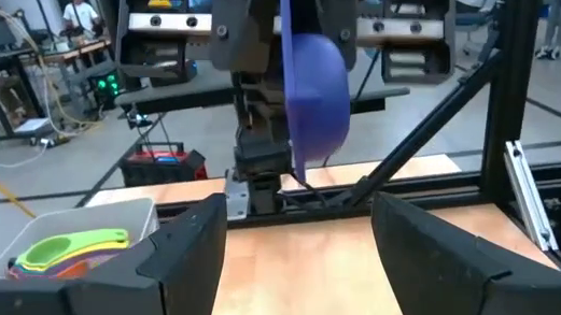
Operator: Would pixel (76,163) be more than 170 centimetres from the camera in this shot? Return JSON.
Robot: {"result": true}
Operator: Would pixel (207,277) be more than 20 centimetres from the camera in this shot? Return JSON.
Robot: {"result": false}
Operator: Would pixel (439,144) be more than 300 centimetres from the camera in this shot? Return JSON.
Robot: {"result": false}
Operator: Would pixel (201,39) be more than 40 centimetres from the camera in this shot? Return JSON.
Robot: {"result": false}
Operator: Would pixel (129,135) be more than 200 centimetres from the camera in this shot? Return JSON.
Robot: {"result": true}
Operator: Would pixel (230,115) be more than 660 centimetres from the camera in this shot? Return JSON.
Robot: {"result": false}
